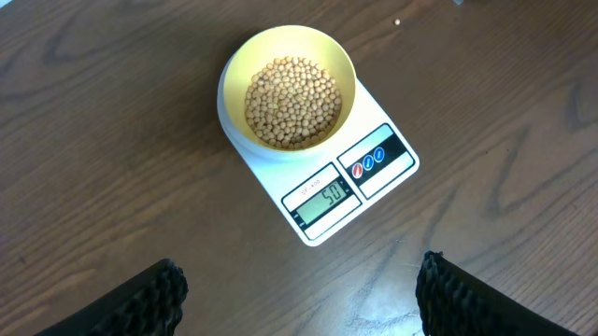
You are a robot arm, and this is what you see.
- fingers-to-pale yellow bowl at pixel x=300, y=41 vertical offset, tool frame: 5.4 cm up.
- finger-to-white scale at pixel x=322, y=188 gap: 22.3 cm.
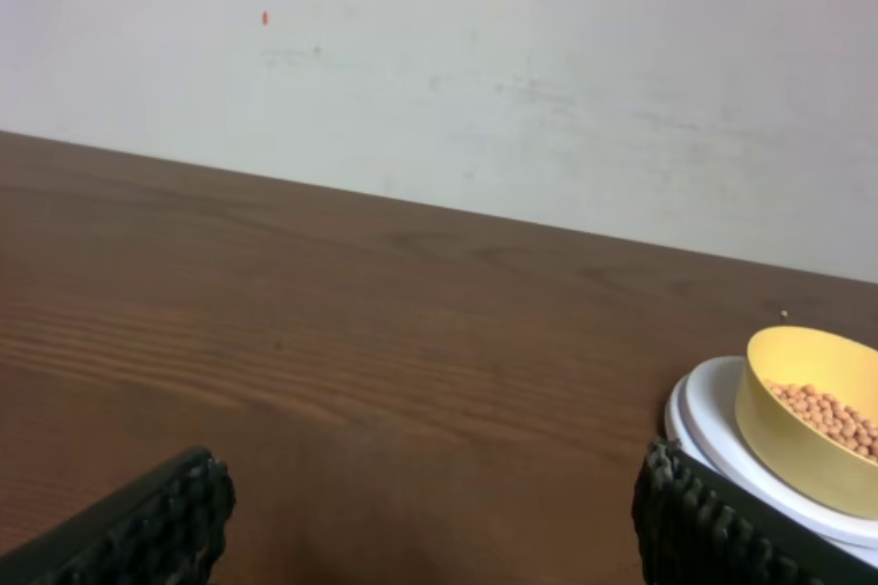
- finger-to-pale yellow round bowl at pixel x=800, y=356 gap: 34.1 cm.
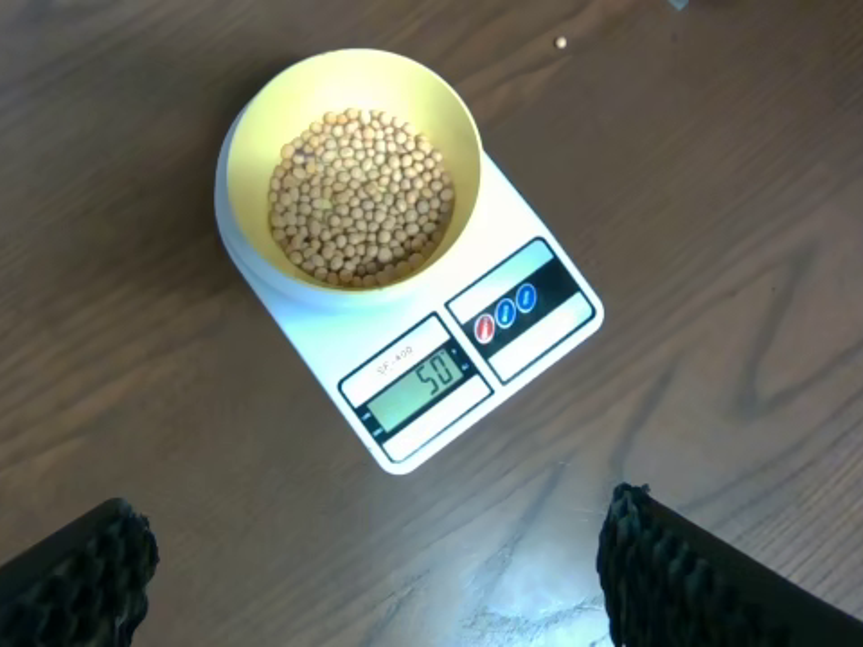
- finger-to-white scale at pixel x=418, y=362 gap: 22.3 cm.
